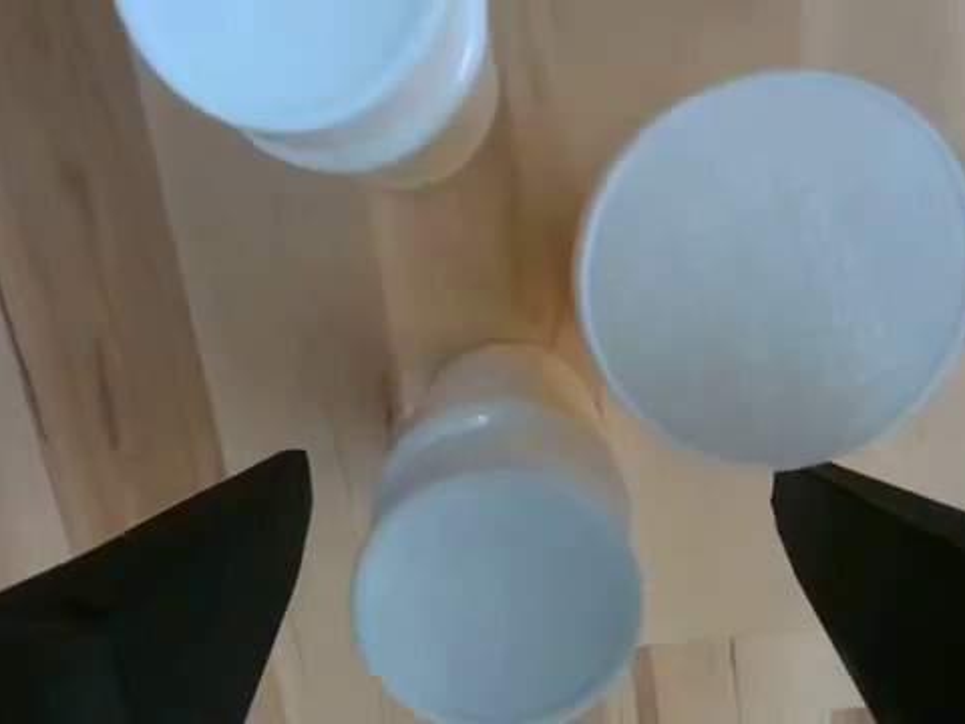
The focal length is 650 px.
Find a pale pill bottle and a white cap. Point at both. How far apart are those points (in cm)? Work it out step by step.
Pale pill bottle: pixel (350, 81), depth ≈ 6.5 cm
White cap: pixel (781, 252), depth ≈ 7.1 cm
Difference in the image plane ≈ 4.9 cm
Depth difference = 7.1 - 6.5 = 0.6 cm
Total distance = √(difference in the image plane² + depth difference²) = √(4.9² + 0.6²) = 4.9 cm
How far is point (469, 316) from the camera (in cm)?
14.0
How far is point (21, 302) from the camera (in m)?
0.144
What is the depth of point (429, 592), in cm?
7.6
